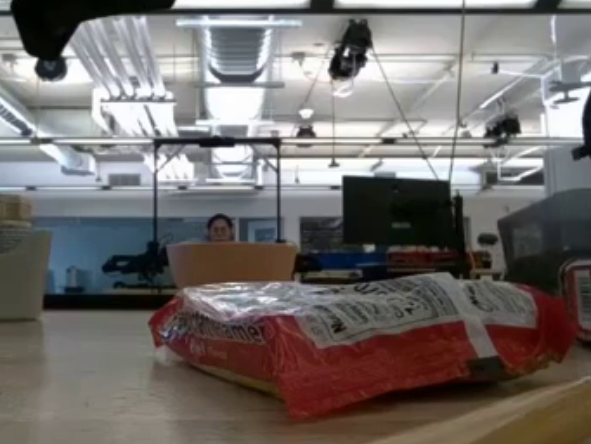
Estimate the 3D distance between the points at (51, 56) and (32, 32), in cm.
2.0
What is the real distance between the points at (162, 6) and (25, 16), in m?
0.086
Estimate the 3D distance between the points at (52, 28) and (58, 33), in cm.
0.5
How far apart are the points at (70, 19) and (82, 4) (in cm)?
1.6
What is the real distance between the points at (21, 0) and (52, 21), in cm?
3.0
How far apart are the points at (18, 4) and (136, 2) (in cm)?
8.0
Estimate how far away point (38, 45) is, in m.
0.358
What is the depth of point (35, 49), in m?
0.363
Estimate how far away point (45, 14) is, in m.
0.329
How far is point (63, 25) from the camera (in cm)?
33.5
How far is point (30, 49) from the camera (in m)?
0.365
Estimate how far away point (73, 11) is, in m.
0.325
